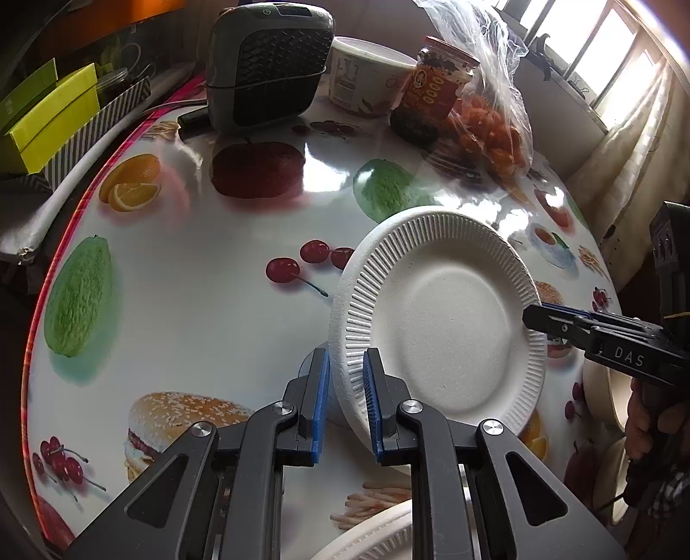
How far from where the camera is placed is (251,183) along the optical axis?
186mm

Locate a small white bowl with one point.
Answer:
(305, 365)

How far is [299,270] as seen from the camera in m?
0.163

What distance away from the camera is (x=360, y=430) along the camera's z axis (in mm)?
113

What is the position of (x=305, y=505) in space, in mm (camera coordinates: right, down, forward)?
(-20, 113, 104)

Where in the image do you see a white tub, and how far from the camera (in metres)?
(367, 78), 0.229 metres

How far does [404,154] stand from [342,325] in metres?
0.220

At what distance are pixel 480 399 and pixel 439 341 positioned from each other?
5.2cm

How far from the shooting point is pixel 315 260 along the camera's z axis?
169 millimetres

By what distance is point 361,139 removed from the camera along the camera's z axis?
0.248m

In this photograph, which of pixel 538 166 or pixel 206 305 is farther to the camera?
pixel 538 166

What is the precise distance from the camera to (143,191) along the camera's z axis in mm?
159

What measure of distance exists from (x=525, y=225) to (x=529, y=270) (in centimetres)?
7.7

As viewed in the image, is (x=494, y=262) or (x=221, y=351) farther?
(x=494, y=262)

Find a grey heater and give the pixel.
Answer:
(270, 65)

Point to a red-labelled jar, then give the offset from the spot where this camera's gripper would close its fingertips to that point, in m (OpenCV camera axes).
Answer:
(431, 95), offset (0.095, -0.243, 0.086)

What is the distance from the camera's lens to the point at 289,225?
0.579ft

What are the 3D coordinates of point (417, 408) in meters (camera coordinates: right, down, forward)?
(0.024, 0.038, 0.077)

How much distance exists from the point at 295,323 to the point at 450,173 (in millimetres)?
240

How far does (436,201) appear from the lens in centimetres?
22.9

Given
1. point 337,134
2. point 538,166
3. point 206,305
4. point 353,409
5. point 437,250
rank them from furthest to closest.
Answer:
point 538,166, point 337,134, point 437,250, point 206,305, point 353,409
